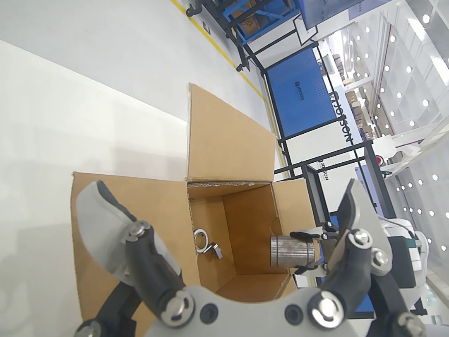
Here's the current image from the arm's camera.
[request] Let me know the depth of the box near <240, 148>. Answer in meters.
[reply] 0.359 m
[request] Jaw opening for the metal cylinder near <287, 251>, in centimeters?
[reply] 4.6 cm
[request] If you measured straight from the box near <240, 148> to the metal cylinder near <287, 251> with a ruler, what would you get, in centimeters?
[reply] 19.2 cm
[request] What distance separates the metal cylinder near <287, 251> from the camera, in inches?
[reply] 12.2 in
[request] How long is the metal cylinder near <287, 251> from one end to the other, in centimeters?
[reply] 7.0 cm
